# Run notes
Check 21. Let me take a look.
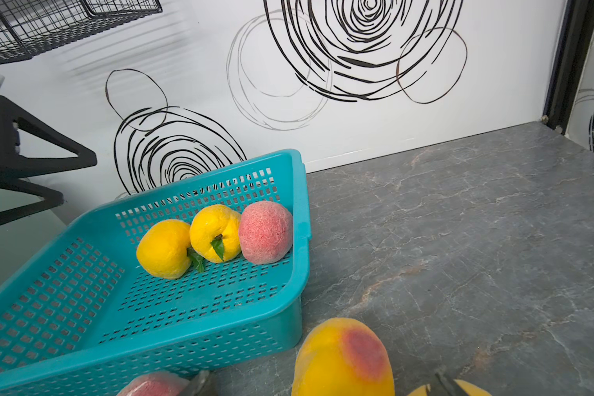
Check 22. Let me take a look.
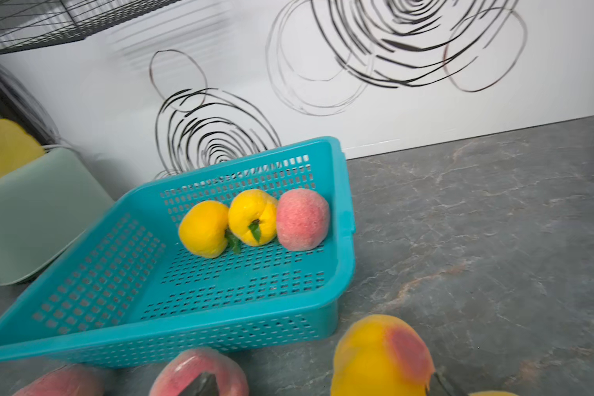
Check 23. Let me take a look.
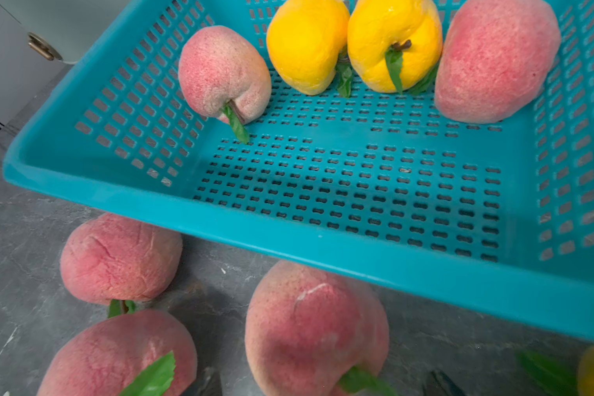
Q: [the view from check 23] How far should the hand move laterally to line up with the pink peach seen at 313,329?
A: Probably 0.5 centimeters to the left.
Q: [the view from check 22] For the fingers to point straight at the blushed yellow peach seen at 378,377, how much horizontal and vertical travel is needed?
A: Slide 3.4 centimeters to the right and 7.5 centimeters down.
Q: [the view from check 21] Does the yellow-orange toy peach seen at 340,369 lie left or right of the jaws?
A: Pretty sure it's right.
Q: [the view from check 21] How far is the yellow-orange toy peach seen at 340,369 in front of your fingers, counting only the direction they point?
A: Approx. 4.4 centimeters.
